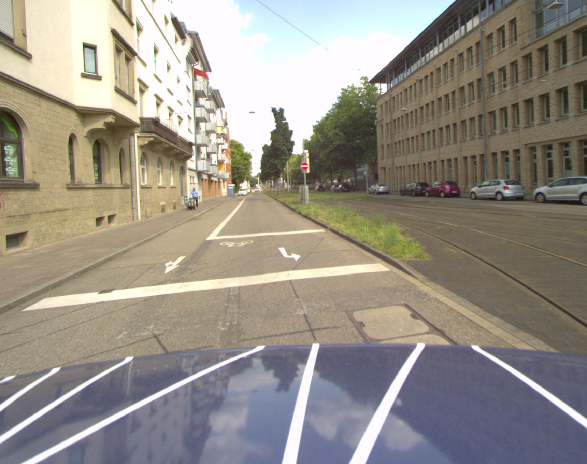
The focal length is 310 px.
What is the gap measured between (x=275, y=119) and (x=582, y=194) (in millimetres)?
27243

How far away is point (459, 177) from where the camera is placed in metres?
29.2

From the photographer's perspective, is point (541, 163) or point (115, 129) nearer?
point (115, 129)

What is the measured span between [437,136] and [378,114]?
1765 centimetres

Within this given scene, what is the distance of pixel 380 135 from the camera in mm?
47099

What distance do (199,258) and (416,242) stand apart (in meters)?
5.46

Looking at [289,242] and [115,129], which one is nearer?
[289,242]

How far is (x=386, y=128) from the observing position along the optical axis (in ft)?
147

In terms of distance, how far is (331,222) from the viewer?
1210 cm

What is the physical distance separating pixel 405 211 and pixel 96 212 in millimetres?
13720

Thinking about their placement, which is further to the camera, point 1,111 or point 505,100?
point 505,100

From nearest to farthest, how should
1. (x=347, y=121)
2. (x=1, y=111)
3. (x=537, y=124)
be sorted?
(x=1, y=111)
(x=537, y=124)
(x=347, y=121)

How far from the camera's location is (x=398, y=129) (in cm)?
4130

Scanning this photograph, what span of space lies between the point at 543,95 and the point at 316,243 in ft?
73.2

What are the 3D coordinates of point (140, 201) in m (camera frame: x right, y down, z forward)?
(-8.10, -1.70, 17.26)

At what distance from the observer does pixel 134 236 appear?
1223 centimetres

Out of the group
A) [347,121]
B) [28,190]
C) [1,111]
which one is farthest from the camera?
[347,121]

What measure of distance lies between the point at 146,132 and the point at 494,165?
86.7 feet

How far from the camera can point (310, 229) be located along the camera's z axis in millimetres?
11811

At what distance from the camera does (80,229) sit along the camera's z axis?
1165cm

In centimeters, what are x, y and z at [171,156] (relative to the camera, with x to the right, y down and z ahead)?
(-875, -554, 2272)

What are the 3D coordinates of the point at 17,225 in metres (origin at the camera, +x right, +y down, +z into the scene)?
(-7.14, -0.24, 8.75)

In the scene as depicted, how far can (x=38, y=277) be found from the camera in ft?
22.8
